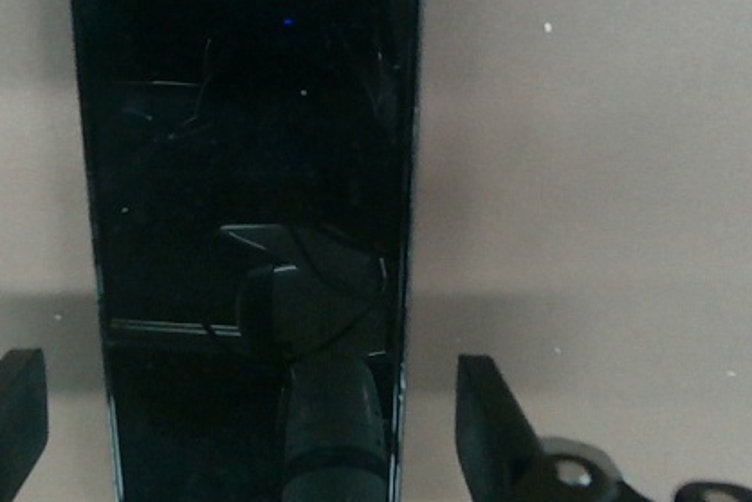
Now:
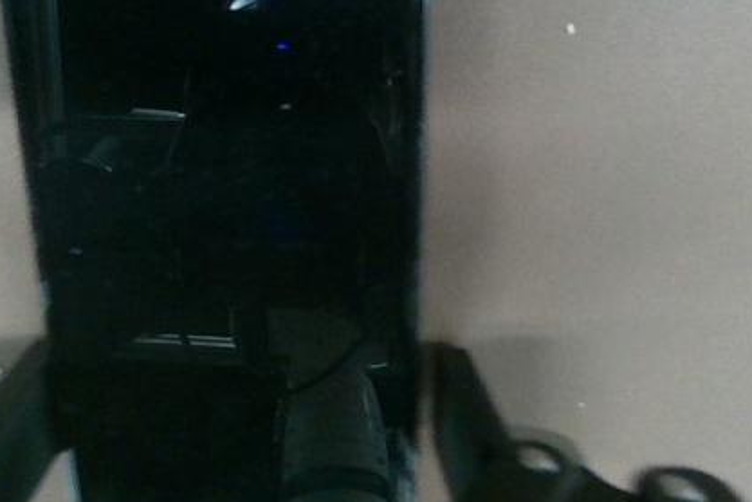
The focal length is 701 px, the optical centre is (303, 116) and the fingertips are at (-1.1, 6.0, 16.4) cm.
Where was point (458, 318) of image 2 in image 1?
[446, 276]
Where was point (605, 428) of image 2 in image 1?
[578, 371]
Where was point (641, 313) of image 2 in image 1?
[617, 274]
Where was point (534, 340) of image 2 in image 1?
[515, 296]
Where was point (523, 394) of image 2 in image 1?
[505, 341]
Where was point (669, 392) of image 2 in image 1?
[636, 340]
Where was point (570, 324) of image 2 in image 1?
[549, 283]
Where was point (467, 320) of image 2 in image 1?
[454, 277]
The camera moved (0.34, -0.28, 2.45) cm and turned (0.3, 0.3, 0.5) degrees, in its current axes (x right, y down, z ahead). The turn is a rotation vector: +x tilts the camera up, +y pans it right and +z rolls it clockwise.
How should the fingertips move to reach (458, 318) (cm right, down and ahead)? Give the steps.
Match in image 1: (446, 276)
Lens distortion: small
With the camera's turn undone = (446, 276) rotated by (-0.3, -0.3, -0.5) degrees = (444, 278)
Shift in y = 278 - 318 = -40 px
Pixels from centre = 278 - 116 = 162 px
Depth = (focal length × move down - pixels from centre × move ahead) / shift = (701 × (-0.28) - 162 × 2.45) / (-40) = (-196.28 - 396.9) / (-40) = -593.18 / (-40) = 14.8 cm
Right of the camera = (x - centre x) × depth / focal length = (458 - 303) × 14.8 / 701 = 3.3 cm
Down from the camera = (y - centre y) × depth / focal length = (318 - 116) × 14.8 / 701 = 4.3 cm
From the fingertips = (right, down, depth) - fingertips = (3.3, 4.3, 14.8) - (-1.1, 6.0, 16.4) = (4.4, -1.7, -1.6) cm
Is that point where the fingertips would close? no
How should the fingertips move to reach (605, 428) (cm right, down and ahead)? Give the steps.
Match in image 1: (578, 371)
Lens distortion: small
With the camera's turn undone = (578, 371) rotated by (-0.3, -0.3, -0.5) degrees = (577, 372)
Shift in y = 372 - 428 = -56 px
Pixels from centre = 372 - 116 = 256 px
Depth = (focal length × move down - pixels from centre × move ahead) / shift = (701 × (-0.28) - 256 × 2.45) / (-56) = (-196.28 - 627.2) / (-56) = -823.48 / (-56) = 14.7 cm
Right of the camera = (x - centre x) × depth / focal length = (605 - 303) × 14.7 / 701 = 6.3 cm
Down from the camera = (y - centre y) × depth / focal length = (428 - 116) × 14.7 / 701 = 6.5 cm
From the fingertips = (right, down, depth) - fingertips = (6.3, 6.5, 14.7) - (-1.1, 6.0, 16.4) = (7.4, 0.5, -1.7) cm
Is that point where the fingertips would close? no
